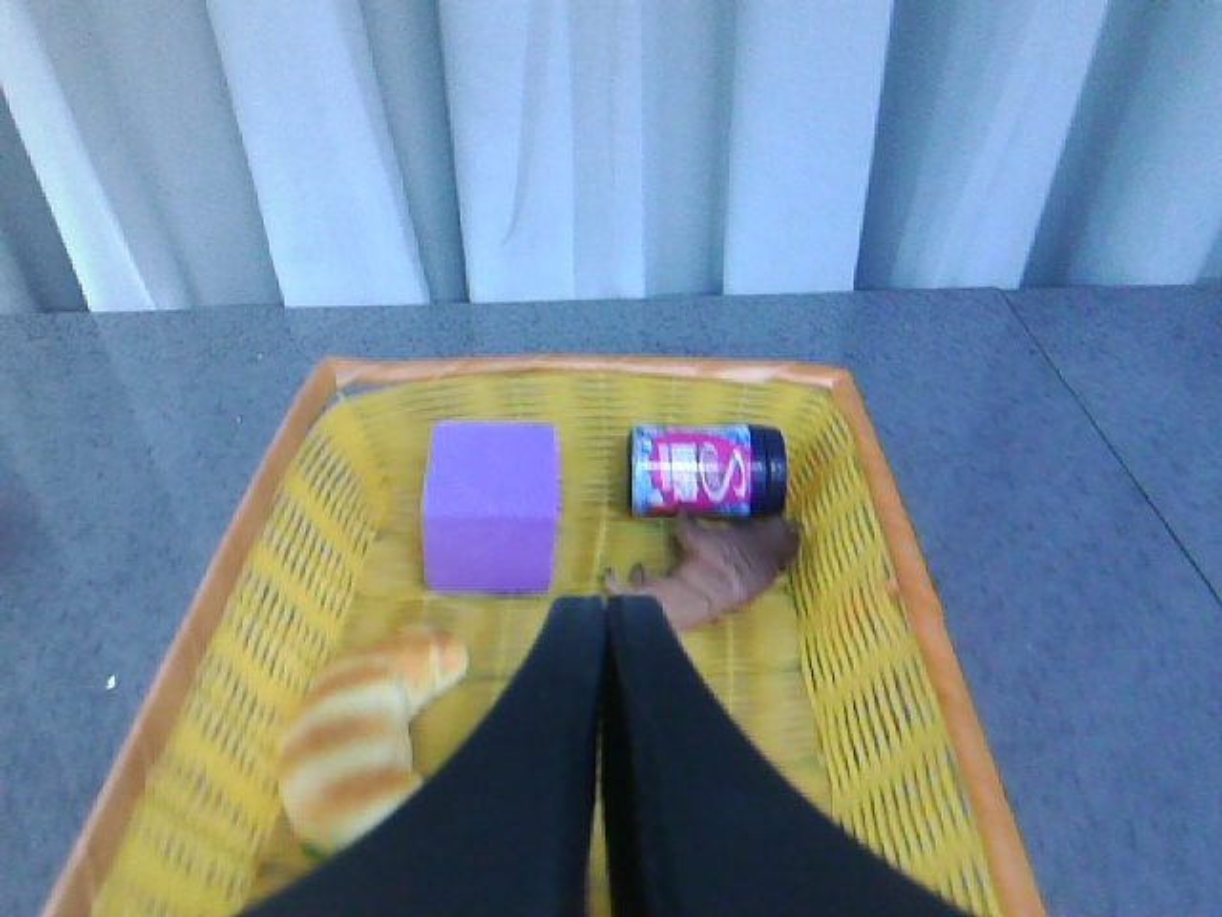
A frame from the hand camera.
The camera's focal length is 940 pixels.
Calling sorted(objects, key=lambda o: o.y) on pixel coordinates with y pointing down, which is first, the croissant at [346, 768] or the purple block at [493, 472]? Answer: The purple block.
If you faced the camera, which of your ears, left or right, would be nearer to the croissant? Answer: Right.
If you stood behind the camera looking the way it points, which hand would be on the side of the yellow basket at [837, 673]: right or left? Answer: Right.
